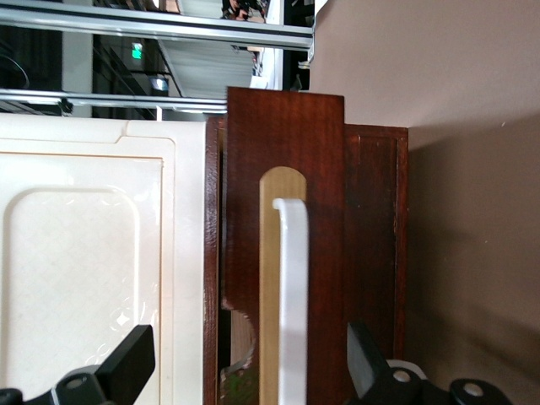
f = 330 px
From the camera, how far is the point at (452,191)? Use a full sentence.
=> Seen from the camera, the point at (452,191) lies at a depth of 26.6 centimetres.
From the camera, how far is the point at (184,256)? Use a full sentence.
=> Seen from the camera, the point at (184,256) lies at a depth of 31.4 centimetres.
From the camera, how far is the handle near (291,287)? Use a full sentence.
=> Seen from the camera, the handle near (291,287) lies at a depth of 17.0 centimetres.
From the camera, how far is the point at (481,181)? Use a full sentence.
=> Seen from the camera, the point at (481,181) lies at a depth of 23.5 centimetres.
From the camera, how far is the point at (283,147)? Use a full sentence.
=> Seen from the camera, the point at (283,147) lies at a depth of 20.8 centimetres.
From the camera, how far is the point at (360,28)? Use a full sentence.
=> Seen from the camera, the point at (360,28) lies at a depth of 45.9 centimetres.
